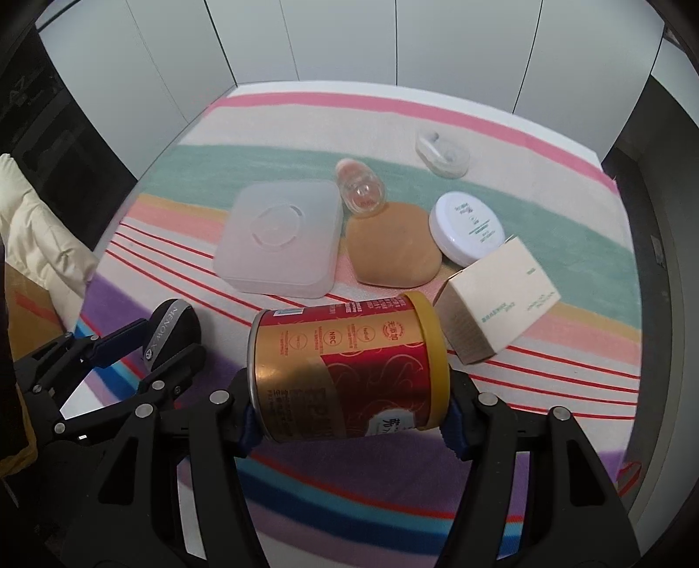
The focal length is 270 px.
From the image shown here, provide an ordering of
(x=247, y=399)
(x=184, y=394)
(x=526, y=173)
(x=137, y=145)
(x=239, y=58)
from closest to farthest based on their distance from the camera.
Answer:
(x=247, y=399), (x=184, y=394), (x=526, y=173), (x=137, y=145), (x=239, y=58)

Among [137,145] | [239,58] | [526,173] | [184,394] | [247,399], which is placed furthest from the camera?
[239,58]

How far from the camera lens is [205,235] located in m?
0.21

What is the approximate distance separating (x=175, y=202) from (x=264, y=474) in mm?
259

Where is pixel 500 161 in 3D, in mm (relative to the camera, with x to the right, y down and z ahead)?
(144, -116, 210)

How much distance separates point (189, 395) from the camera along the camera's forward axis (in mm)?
157

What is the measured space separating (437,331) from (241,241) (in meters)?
0.14

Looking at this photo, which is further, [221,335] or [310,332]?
[221,335]

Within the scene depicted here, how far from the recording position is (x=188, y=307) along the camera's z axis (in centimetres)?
15.6

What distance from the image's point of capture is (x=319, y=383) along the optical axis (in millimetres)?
80

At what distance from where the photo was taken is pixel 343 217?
0.636ft

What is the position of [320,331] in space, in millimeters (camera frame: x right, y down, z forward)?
(-9, 15, 88)

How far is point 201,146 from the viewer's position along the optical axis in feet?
0.86

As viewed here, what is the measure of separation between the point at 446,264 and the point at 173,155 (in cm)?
34.3

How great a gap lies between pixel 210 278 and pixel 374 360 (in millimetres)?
161

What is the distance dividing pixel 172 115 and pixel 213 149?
3.586 feet

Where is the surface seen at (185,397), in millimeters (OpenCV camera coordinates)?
(-118, 83, 157)

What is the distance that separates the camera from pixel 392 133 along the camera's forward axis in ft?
0.76

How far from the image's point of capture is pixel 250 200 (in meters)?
0.18

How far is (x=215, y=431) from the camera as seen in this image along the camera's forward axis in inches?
2.43

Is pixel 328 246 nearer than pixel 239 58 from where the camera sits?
Yes

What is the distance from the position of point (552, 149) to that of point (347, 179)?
0.25m

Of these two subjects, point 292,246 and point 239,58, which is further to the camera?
point 239,58
